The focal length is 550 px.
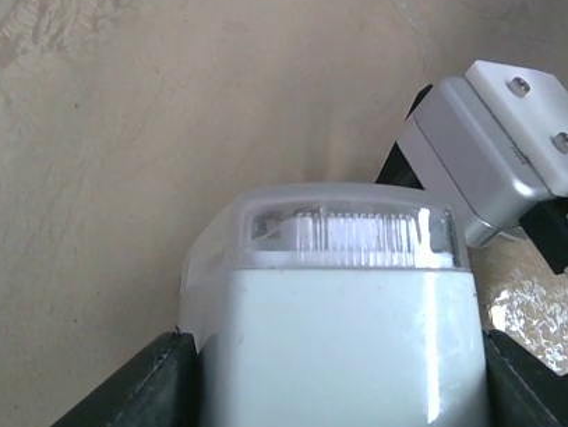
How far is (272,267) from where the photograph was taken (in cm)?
8.0

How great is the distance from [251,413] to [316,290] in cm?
1.8

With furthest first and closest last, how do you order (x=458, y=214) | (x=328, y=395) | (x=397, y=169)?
(x=397, y=169)
(x=458, y=214)
(x=328, y=395)

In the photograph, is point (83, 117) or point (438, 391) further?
point (83, 117)

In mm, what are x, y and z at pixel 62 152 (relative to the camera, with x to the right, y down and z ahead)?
(-115, -32, 291)

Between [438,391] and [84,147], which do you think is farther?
[84,147]

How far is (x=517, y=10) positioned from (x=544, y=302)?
0.635 ft

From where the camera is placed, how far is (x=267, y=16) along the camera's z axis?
327 millimetres

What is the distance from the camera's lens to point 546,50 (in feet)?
1.103

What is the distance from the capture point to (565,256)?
126 millimetres

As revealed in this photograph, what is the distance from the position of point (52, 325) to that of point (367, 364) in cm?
22.5

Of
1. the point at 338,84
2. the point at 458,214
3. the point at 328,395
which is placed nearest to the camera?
the point at 328,395

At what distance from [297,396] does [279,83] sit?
25.9cm

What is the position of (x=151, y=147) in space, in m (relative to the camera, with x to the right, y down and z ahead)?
(-0.070, -0.036, 0.295)

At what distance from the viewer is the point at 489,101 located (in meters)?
0.135

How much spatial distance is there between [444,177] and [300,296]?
7.9 centimetres

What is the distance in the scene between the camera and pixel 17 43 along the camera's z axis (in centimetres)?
30.8

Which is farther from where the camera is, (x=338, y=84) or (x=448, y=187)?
(x=338, y=84)

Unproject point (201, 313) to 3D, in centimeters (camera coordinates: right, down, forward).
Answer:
(-1.3, 1.5, 8.7)

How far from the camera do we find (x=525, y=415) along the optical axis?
0.062m

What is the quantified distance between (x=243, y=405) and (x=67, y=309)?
216 mm

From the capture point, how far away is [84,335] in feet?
0.865

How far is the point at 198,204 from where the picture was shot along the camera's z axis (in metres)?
0.287
